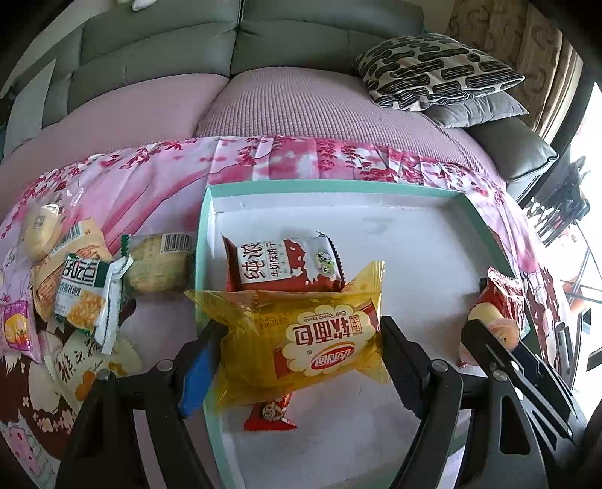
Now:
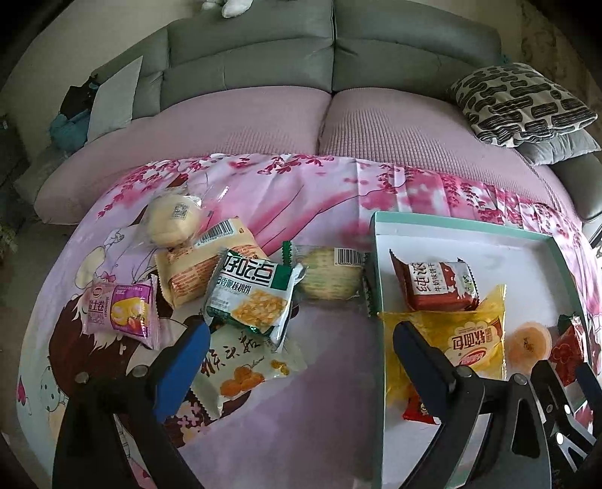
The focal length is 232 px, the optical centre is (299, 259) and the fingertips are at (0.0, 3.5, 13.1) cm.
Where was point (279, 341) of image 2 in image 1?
[103, 341]
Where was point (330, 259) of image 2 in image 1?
[157, 248]
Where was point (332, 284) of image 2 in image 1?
[155, 274]
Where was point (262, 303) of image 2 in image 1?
[87, 303]
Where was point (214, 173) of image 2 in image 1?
[86, 176]
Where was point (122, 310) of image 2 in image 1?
[11, 328]
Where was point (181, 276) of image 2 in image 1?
[43, 286]
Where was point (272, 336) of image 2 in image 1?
[96, 337]
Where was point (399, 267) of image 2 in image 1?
[227, 250]
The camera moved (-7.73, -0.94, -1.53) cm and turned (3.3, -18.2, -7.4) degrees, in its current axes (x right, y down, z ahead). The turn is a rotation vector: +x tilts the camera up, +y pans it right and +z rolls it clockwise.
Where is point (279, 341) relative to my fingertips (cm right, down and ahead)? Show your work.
In image 1: (103, 341)
Lens distortion: too large to triangulate
Depth by eye ≈ 14.2 cm
Right of the camera ≈ -1.3 cm
Down from the camera ≈ 5.3 cm
From the fingertips = (right, down, depth) - fingertips = (-1.3, 5.3, 14.2) - (0.0, 3.5, 13.1) = (-1.3, 1.8, 1.1) cm
Between the fingers? no
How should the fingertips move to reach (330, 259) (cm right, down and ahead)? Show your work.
In image 1: (157, 248)
Lens distortion: too large to triangulate
Depth by eye ≈ 18.7 cm
Right of the camera = (x - centre x) × depth / focal length = (330 - 299) × 18.7 / 232 = 2.5 cm
Down from the camera = (y - centre y) × depth / focal length = (259 - 259) × 18.7 / 232 = 0.0 cm
From the fingertips = (right, down, depth) - fingertips = (2.5, 0.0, 18.7) - (0.0, 3.5, 13.1) = (2.5, -3.5, 5.6) cm
Between the fingers? no
